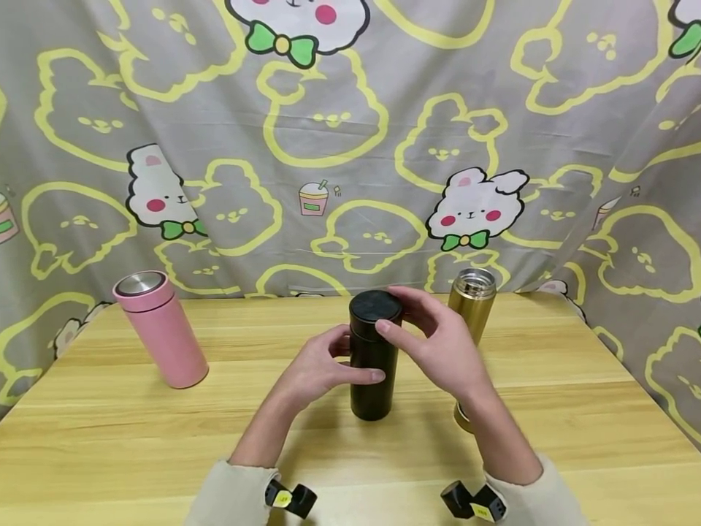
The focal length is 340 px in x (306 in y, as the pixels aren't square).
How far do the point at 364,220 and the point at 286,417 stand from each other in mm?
414

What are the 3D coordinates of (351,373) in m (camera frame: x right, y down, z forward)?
(0.002, 0.148, 0.411)

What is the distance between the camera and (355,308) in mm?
494

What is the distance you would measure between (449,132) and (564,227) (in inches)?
12.51

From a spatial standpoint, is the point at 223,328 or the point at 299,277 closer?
the point at 223,328

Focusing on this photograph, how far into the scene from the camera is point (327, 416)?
514 millimetres

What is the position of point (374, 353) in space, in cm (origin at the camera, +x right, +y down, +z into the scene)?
(3.1, 12.6, 42.4)

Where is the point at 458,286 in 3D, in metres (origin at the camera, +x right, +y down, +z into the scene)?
(0.158, 0.037, 0.488)

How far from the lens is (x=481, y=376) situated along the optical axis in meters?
0.315

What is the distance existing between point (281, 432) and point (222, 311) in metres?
0.385

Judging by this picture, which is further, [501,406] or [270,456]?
[270,456]

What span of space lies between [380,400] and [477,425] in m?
0.195

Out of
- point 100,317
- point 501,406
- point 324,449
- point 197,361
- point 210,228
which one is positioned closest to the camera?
point 501,406

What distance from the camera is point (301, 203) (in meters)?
0.649

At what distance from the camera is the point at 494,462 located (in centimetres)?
30.9

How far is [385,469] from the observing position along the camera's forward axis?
448mm

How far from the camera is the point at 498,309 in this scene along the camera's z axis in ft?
2.355

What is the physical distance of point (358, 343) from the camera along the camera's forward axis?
1.395 feet

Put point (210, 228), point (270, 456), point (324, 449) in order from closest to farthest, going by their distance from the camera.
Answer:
point (270, 456) → point (324, 449) → point (210, 228)

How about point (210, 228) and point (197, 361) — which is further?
point (210, 228)

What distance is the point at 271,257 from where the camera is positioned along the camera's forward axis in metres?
0.709

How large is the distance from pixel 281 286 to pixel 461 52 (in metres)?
0.575

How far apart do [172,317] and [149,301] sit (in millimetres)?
42
